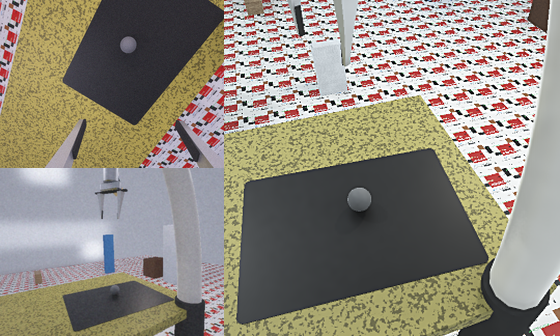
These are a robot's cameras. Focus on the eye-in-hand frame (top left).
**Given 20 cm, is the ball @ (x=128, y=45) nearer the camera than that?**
nope

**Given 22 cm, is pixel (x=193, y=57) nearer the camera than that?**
nope

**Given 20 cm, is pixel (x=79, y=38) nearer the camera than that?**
nope

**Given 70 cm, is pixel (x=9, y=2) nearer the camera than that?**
nope

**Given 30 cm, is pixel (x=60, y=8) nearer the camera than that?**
nope

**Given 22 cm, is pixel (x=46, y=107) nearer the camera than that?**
nope

